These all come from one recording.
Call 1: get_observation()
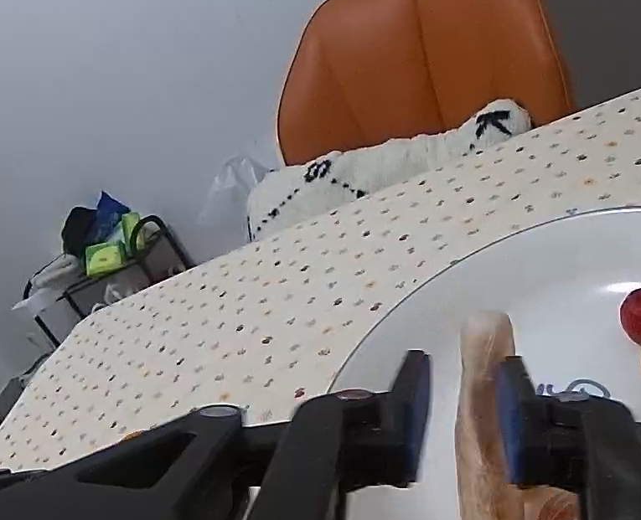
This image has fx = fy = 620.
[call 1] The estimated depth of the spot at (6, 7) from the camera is 180.1cm.
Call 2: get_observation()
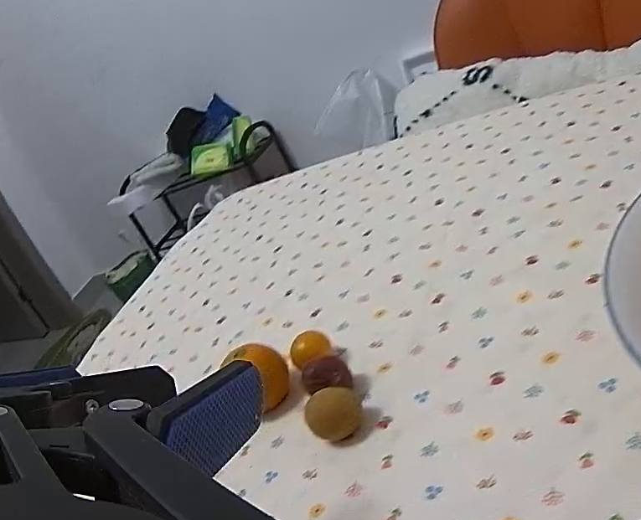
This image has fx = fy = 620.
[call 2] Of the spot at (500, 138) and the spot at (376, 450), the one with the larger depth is the spot at (500, 138).
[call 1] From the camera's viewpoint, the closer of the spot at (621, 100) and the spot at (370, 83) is the spot at (621, 100).
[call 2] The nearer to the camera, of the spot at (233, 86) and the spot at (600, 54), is the spot at (600, 54).
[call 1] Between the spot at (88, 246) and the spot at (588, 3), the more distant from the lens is the spot at (88, 246).
